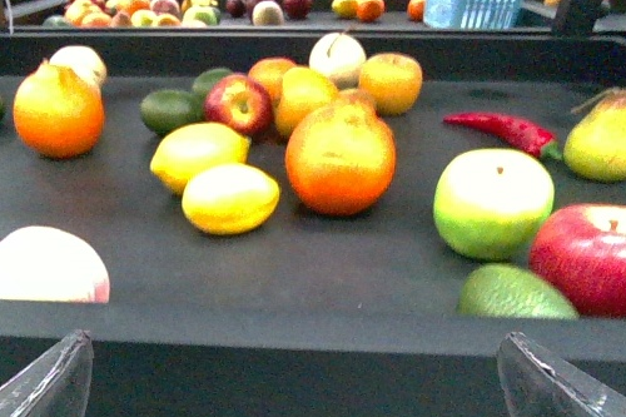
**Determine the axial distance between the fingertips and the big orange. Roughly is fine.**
Approx. 0.30 m

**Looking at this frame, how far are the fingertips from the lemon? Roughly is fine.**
Approx. 0.30 m

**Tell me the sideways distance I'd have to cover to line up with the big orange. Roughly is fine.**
Right by 0.06 m

